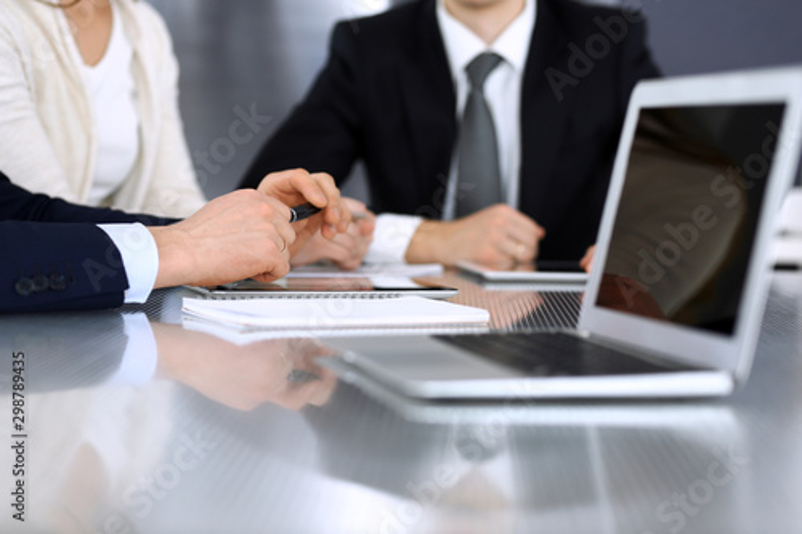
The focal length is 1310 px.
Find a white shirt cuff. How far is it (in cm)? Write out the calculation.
Pixel: (135, 258)
Edge pixels: (125, 225), (146, 299)
Apparent size = sqrt((146 - 125)^2 + (299 - 225)^2) = 77 px
Real size ≈ 6.8 cm
Depth = focal length * real size / apparent size = 1310 * 6.8 / 77 = 115.7 cm
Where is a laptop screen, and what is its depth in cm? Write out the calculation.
Pixel: (690, 214)
Edge pixels: (655, 319), (725, 106)
Apparent size = sqrt((725 - 655)^2 + (319 - 106)^2) = 224 px
Real size ≈ 15.6 cm
Depth = focal length * real size / apparent size = 1310 * 15.6 / 224 = 91.2 cm
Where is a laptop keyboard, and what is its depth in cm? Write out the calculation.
Pixel: (554, 355)
Edge pixels: (438, 339), (692, 368)
Apparent size = sqrt((692 - 438)^2 + (368 - 339)^2) = 256 px
Real size ≈ 17.2 cm
Depth = focal length * real size / apparent size = 1310 * 17.2 / 256 = 88.0 cm
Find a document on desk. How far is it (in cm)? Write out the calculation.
Pixel: (332, 313)
Edge pixels: (182, 310), (486, 316)
Apparent size = sqrt((486 - 182)^2 + (316 - 310)^2) = 304 px
Real size ≈ 24.9 cm
Depth = focal length * real size / apparent size = 1310 * 24.9 / 304 = 107.3 cm
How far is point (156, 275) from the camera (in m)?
1.169
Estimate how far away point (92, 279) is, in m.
1.139
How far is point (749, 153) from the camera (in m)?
0.869
